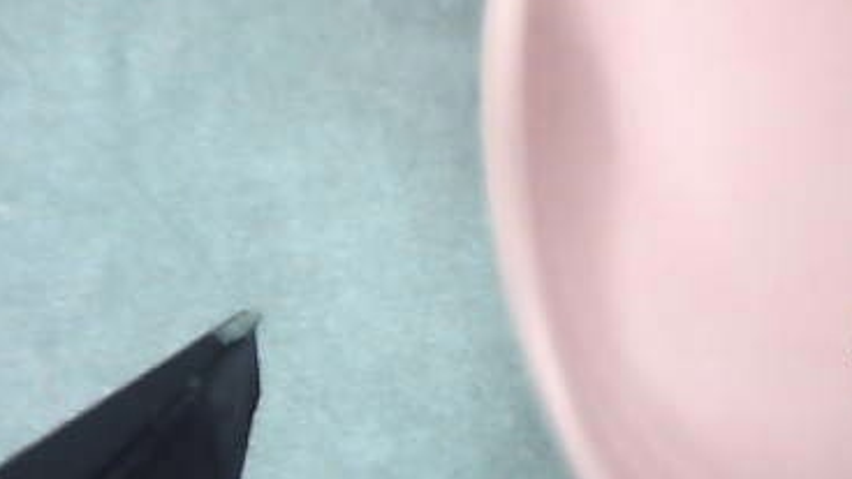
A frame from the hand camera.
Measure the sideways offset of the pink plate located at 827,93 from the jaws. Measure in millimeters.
right: 59 millimeters
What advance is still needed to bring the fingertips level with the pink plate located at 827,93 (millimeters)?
about 117 millimeters
